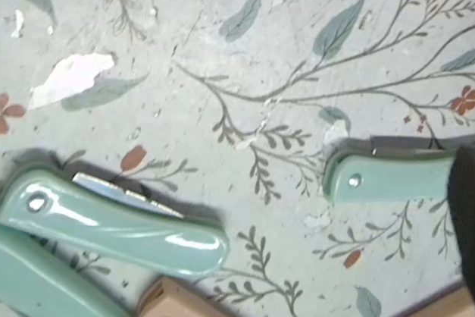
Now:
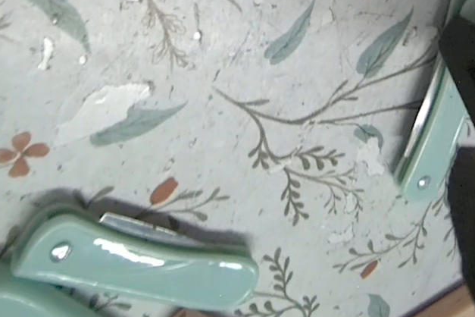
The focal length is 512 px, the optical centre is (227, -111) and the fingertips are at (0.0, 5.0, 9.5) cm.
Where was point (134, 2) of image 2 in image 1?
out of view
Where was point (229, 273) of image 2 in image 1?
[203, 244]
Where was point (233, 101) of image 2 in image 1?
[193, 75]
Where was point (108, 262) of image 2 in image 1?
[84, 220]
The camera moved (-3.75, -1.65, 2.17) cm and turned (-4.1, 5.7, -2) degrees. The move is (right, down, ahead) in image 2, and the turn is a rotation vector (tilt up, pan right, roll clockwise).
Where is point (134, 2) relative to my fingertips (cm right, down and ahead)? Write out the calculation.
Same point in image 1: out of view, so can't triangulate
Depth ~ 15.2 cm
Right of the camera ~ -2.8 cm
Down from the camera ~ 3.1 cm
From the fingertips = (right, down, depth) - fingertips = (-2.8, 3.1, 15.2) - (0.0, 5.0, 9.5) = (-2.8, -1.9, 5.7) cm
If I closed now, would that point be between the fingertips? no
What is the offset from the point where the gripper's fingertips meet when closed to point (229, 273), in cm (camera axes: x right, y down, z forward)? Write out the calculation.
Same point in image 1: (203, 244)
Lens distortion: small
With the camera's turn undone = (203, 244) rotated by (4.1, -5.7, 2) degrees = (142, 194)
Parallax in x = 142 - 229 = -87 px
Pixels from centre = 142 - 227 = -85 px
Depth = (focal length * move right - pixels from centre * move ahead) / parallax = (512 * (-3.75) - (-85) * 2.17) / (-87) = (-1920 - (-184.45)) / (-87) = -1735.55 / (-87) = 19.9 cm
Right of the camera ~ 0.1 cm
Down from the camera ~ 14.0 cm
From the fingertips = (right, down, depth) - fingertips = (0.1, 14.0, 19.9) - (0.0, 5.0, 9.5) = (0.1, 9.0, 10.4) cm
If I closed now, would that point be between the fingertips? no
